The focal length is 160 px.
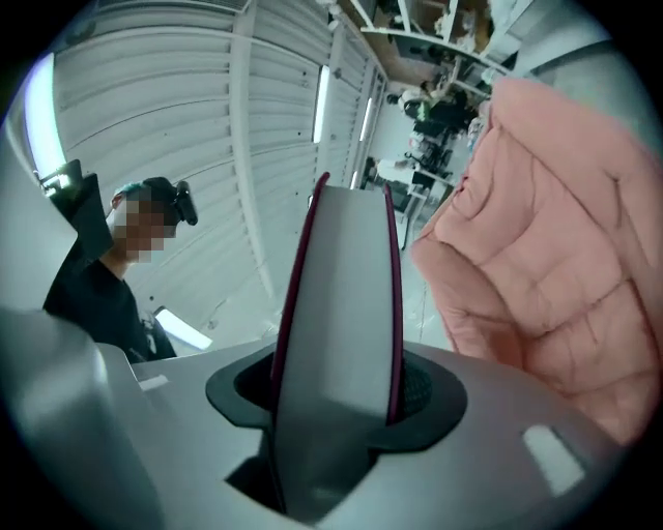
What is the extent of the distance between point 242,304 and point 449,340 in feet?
11.562

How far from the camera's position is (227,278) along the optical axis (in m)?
2.329

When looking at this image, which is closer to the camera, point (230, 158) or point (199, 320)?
point (230, 158)

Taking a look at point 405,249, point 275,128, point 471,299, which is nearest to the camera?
point 471,299

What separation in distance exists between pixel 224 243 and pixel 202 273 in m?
0.529

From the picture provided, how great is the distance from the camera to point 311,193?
12.054ft

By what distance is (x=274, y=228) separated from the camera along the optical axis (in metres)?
2.969

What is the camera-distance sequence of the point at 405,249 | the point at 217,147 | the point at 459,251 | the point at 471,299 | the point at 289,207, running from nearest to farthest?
the point at 471,299 < the point at 459,251 < the point at 217,147 < the point at 289,207 < the point at 405,249

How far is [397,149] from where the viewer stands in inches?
173.28

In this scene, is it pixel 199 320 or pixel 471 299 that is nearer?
pixel 471 299

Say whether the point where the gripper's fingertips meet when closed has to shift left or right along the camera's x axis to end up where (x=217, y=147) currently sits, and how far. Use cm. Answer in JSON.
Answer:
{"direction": "left", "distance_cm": 127.2}

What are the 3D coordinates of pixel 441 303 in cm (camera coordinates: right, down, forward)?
(34.7, 13.2, 43.6)

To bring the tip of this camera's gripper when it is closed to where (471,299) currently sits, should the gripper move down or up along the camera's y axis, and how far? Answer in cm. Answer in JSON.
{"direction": "down", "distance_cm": 5.8}

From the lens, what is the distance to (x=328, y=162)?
142.72 inches

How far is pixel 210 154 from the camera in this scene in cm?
124.8

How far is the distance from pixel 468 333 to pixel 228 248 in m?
2.689

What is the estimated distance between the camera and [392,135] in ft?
13.598

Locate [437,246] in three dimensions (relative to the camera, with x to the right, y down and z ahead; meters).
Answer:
(0.354, -0.053, 0.475)

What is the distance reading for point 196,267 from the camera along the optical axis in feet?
5.559

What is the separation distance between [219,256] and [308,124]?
2.740m

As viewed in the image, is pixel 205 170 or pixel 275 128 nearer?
pixel 205 170

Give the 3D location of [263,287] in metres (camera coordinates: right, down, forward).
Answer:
(-1.649, 0.587, 3.512)

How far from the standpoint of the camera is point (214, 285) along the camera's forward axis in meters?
2.112

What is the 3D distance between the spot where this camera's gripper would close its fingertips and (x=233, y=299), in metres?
3.243

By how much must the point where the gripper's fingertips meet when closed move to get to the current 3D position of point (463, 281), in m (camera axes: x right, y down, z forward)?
(0.405, 0.004, 0.292)

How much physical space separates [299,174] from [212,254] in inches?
87.02

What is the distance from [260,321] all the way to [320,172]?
3.907 m
